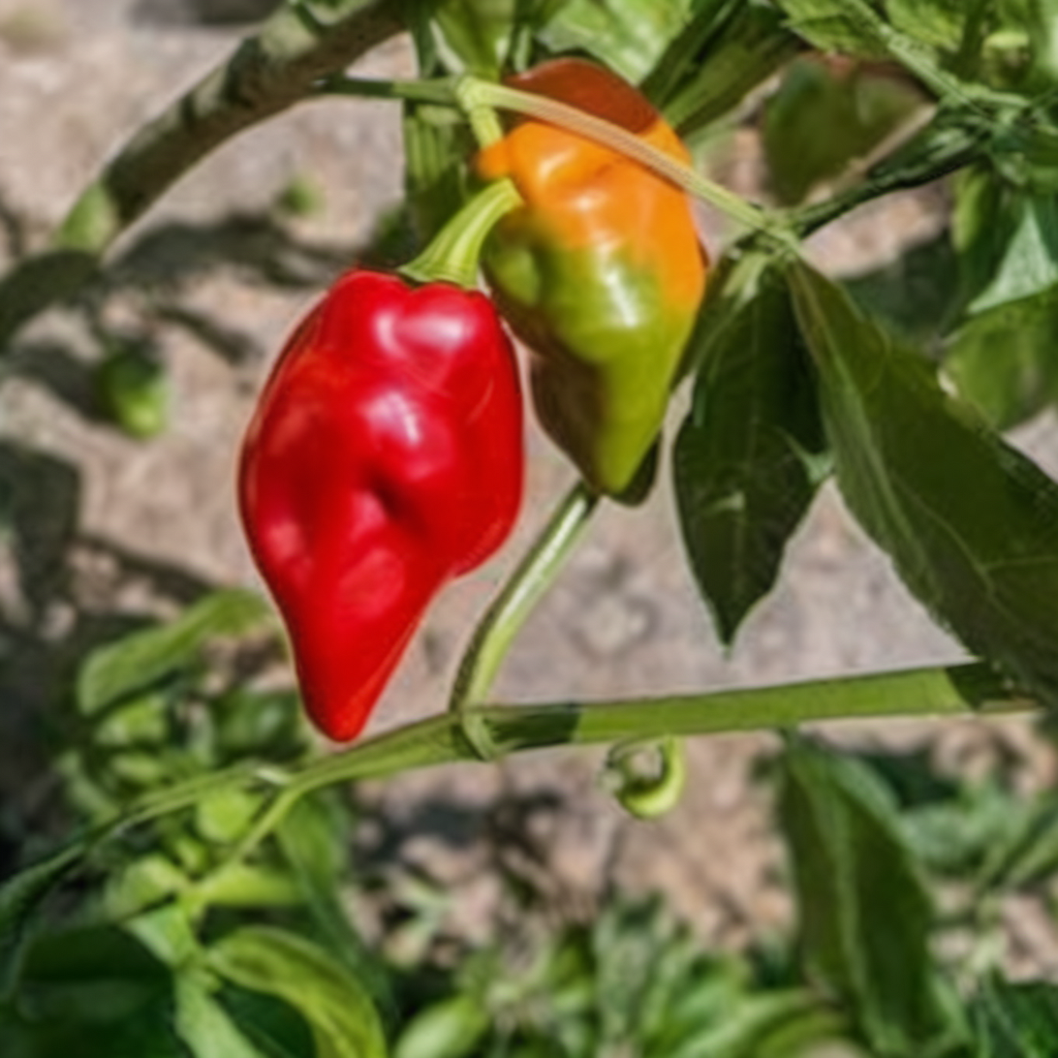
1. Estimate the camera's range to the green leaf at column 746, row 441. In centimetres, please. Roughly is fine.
60 centimetres.
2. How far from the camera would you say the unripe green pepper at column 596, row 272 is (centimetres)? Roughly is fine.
57 centimetres.
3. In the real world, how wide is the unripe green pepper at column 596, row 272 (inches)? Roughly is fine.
1 inch.
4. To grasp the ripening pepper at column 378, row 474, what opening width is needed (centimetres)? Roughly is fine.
3 centimetres.
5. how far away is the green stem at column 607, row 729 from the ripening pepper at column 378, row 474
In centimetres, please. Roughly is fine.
5 centimetres.
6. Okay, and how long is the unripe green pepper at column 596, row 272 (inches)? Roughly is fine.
2 inches.
